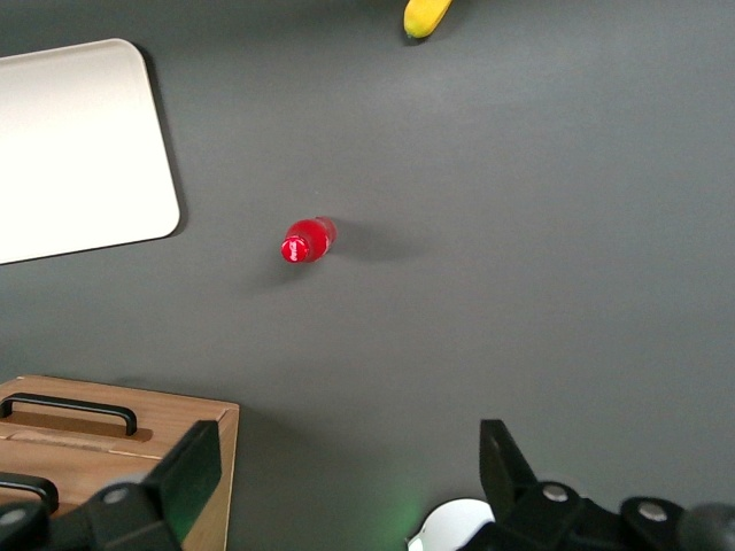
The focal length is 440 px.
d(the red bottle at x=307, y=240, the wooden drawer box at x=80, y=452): 36.5 cm
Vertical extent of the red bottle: 16.8 cm
